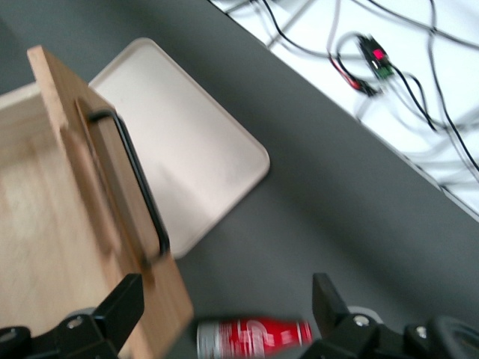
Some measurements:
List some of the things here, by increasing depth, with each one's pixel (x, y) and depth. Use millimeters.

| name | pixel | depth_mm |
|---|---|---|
| wooden drawer | [75, 220] | 315 |
| red soda can | [259, 336] | 463 |
| beige rectangular tray | [197, 161] | 557 |

